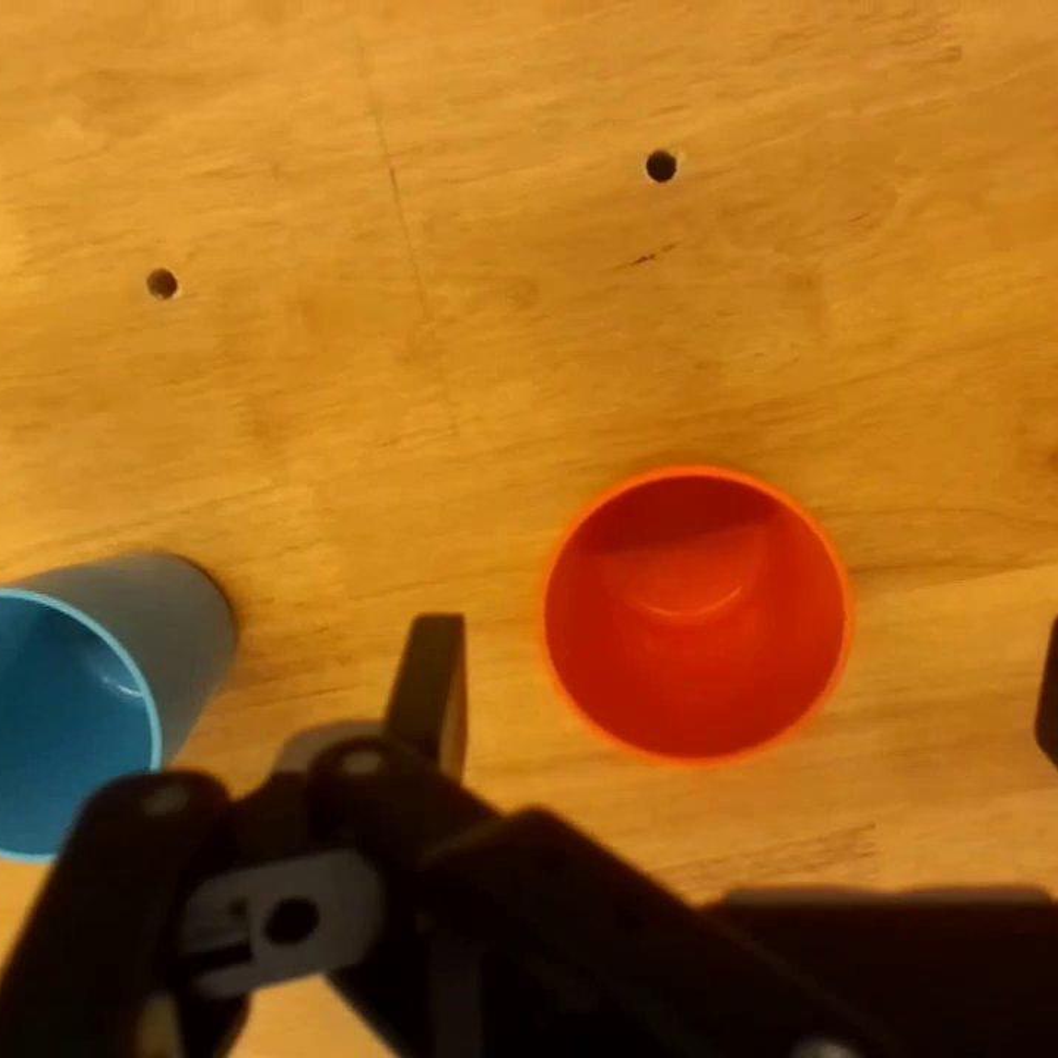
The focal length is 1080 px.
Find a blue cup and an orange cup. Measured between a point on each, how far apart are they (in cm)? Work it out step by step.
Blue cup: at (19, 719), depth: about 33.8 cm
Orange cup: at (695, 625), depth: about 34.9 cm
Difference across the image: about 21.5 cm
Depth difference = 34.9 - 33.8 = 1.1 cm
Total distance = sqrt(difference across the image^2 + depth difference^2) = sqrt(21.5^2 + 1.1^2) = 21.5 cm
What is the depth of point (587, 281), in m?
0.33
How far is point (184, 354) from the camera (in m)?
0.35
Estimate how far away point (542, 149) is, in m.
0.32
